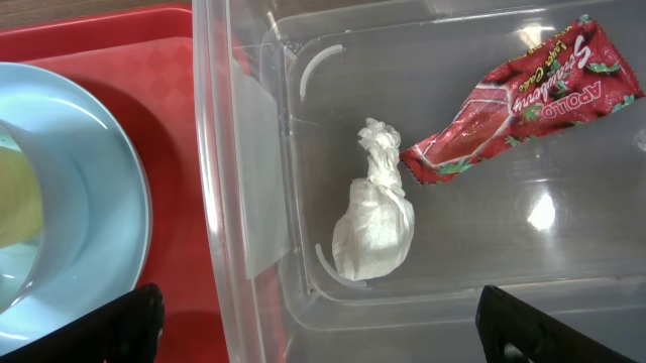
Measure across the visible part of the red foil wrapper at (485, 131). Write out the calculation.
Real size ≈ 13.3 cm
Edges: (413, 175), (619, 52)
Size in pixels = √((619 − 413)² + (175 − 52)²) = 240 px
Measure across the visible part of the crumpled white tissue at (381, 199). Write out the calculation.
Real size ≈ 8.0 cm
Edges: (361, 279), (398, 134)
Size in pixels = √((398 − 361)² + (279 − 134)²) = 150 px
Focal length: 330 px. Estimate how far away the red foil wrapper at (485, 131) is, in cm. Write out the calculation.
Distance = focal length × real size / size in pixels = 330 × 13.3 / 240 = 18.3 cm
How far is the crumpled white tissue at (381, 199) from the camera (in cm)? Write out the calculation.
Distance = focal length × real size / size in pixels = 330 × 8.0 / 150 = 17.6 cm
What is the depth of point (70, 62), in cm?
21.5
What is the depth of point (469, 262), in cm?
19.6
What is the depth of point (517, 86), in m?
0.182
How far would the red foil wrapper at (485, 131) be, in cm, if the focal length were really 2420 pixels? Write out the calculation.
Distance = focal length × real size / size in pixels = 2420 × 13.3 / 240 = 134.1 cm
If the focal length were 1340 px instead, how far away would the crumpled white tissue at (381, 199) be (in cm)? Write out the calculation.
Distance = focal length × real size / size in pixels = 1340 × 8.0 / 150 = 71.5 cm
